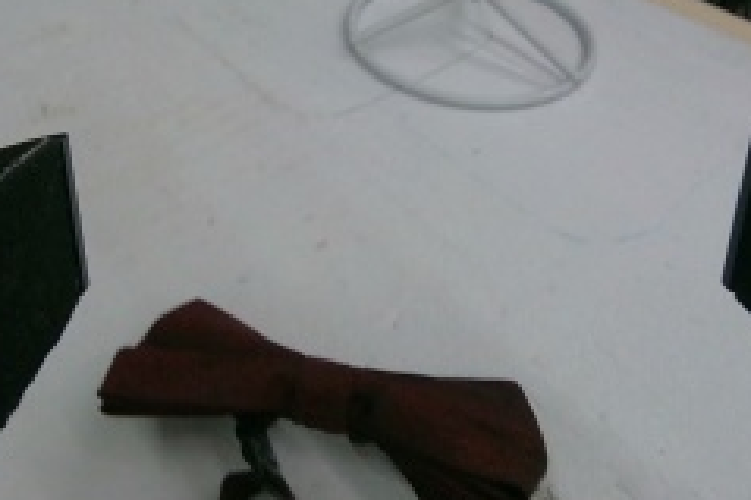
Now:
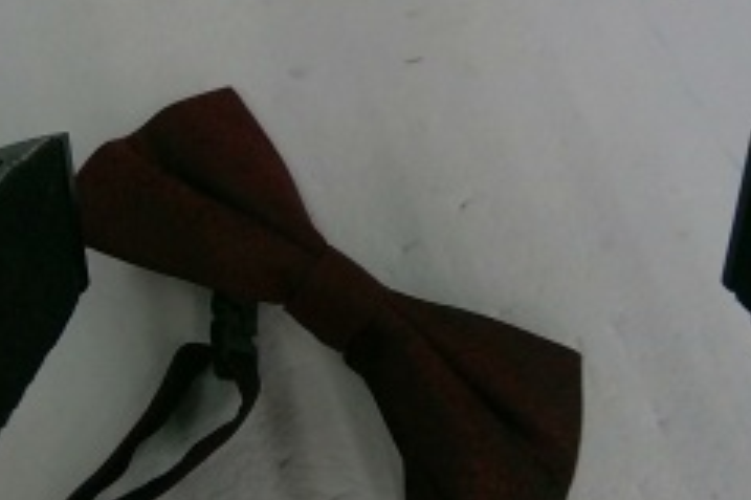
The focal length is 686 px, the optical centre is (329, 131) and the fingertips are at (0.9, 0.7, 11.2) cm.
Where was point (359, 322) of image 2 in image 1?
[349, 390]
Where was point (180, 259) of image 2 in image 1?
[199, 395]
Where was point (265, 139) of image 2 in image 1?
[235, 319]
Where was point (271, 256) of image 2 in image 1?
[268, 369]
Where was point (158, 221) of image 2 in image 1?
[181, 378]
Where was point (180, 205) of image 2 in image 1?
[193, 362]
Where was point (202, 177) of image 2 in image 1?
[202, 342]
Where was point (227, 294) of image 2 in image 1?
[245, 410]
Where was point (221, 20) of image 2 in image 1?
[175, 261]
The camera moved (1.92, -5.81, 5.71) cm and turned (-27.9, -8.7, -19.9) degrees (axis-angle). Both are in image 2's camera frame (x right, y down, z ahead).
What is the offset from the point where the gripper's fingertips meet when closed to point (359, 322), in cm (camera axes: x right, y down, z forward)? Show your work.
Match in image 1: (349, 390)
Lens distortion: small
Corrected for the turn = (349, 390) rotated by (27.9, 8.7, 19.9) degrees = (421, 60)
Parallax in y = 60 - 322 = -262 px
Pixels from centre = 60 - 131 = -71 px
Depth = (focal length * move down - pixels from centre * move ahead) / parallax = (686 * (-5.81) - (-71) * 5.71) / (-262) = (-3985.66 - (-405.41)) / (-262) = -3580.25 / (-262) = 13.7 cm
Right of the camera = (x - centre x) * depth / focal length = (359 - 329) * 13.7 / 686 = 0.6 cm
Down from the camera = (y - centre y) * depth / focal length = (322 - 131) * 13.7 / 686 = 3.8 cm
Offset = (right, down, depth) - fingertips = (0.6, 3.8, 13.7) - (0.9, 0.7, 11.2) = (-0.3, 3.1, 2.5) cm
If I closed now, would that point be between the fingertips? no
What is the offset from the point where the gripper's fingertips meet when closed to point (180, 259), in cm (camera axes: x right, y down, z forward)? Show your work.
Match in image 1: (199, 395)
Lens distortion: small
Corrected for the turn = (199, 395) rotated by (27.9, 8.7, 19.9) degrees = (288, 15)
Parallax in y = 15 - 259 = -244 px
Pixels from centre = 15 - 131 = -116 px
Depth = (focal length * move down - pixels from centre * move ahead) / parallax = (686 * (-5.81) - (-116) * 5.71) / (-244) = (-3985.66 - (-662.36)) / (-244) = -3323.3 / (-244) = 13.6 cm
Right of the camera = (x - centre x) * depth / focal length = (180 - 329) * 13.6 / 686 = -3.0 cm
Down from the camera = (y - centre y) * depth / focal length = (259 - 131) * 13.6 / 686 = 2.5 cm
Offset = (right, down, depth) - fingertips = (-3.0, 2.5, 13.6) - (0.9, 0.7, 11.2) = (-3.9, 1.8, 2.4) cm
If I closed now, would that point be between the fingertips? no
